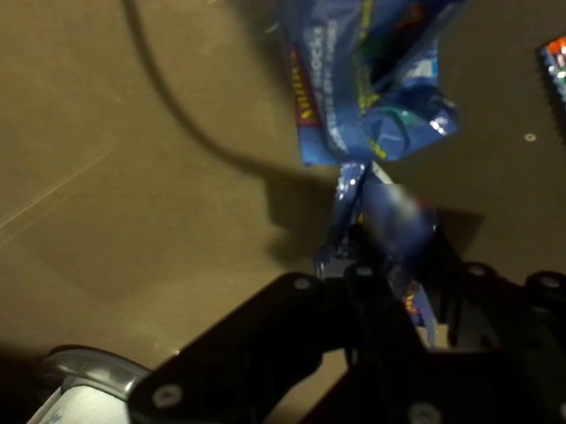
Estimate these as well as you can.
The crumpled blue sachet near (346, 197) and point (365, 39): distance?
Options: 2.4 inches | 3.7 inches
2.4 inches
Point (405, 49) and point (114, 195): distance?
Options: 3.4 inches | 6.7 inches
6.7 inches
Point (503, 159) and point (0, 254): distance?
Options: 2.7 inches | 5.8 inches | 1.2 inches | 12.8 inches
12.8 inches
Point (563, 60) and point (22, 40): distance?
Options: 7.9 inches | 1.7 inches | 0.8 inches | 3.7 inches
7.9 inches
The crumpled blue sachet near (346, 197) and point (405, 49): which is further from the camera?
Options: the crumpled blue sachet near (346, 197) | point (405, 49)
the crumpled blue sachet near (346, 197)
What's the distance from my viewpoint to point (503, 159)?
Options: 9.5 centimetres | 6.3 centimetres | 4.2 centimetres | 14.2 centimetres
14.2 centimetres
